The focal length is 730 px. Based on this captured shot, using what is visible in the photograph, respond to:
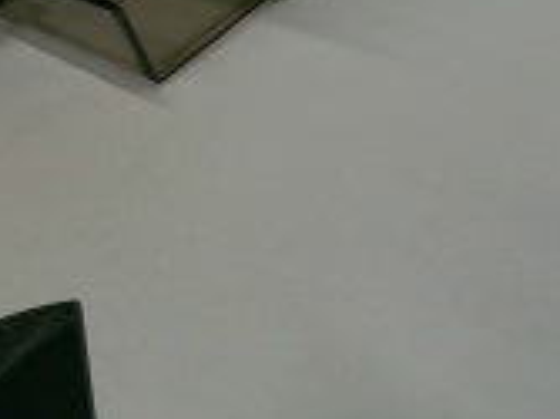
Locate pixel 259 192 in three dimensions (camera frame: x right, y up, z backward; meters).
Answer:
(-0.005, 0.004, -0.209)

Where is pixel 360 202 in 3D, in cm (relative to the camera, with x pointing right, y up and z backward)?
(2.2, 0.2, -19.5)

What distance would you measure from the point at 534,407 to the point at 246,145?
12.3 cm

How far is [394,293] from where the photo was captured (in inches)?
6.66

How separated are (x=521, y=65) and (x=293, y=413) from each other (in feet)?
0.433

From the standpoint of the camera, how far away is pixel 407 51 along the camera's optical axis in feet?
0.794

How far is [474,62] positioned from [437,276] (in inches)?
3.51

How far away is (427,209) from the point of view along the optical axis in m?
0.187

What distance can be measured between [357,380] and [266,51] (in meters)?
0.145

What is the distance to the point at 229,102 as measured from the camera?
24.7 cm

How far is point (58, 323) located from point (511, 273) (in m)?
0.113

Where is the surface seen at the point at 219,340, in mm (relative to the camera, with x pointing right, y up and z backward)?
(-14, -31, -173)

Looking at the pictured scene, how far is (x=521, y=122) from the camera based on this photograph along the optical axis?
20.2 cm

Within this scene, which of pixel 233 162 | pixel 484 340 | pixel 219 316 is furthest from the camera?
pixel 233 162

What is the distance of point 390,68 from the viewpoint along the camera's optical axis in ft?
0.778

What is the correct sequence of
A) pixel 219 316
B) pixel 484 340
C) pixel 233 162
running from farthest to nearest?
pixel 233 162 → pixel 219 316 → pixel 484 340

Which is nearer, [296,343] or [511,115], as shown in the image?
[296,343]

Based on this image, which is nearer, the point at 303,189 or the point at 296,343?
the point at 296,343

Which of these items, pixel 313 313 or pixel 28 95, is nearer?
pixel 313 313

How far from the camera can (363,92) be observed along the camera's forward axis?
0.761 feet

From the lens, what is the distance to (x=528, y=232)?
17.1 cm

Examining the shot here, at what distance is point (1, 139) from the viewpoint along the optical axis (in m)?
0.267

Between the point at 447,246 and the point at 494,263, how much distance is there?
0.013 meters
